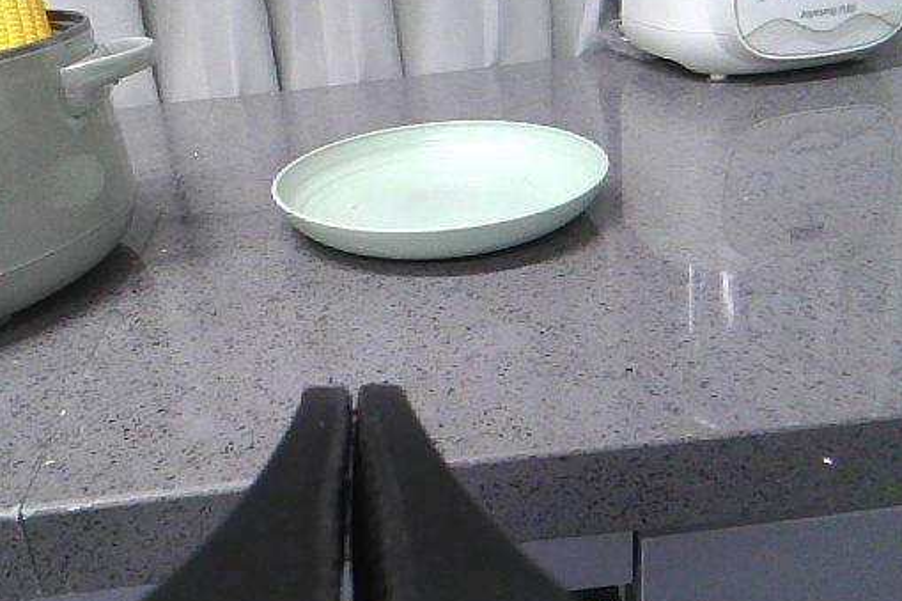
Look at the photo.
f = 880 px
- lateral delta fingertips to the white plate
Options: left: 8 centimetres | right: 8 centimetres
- right: 8 centimetres
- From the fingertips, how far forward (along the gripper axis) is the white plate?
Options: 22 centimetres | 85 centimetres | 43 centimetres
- 43 centimetres
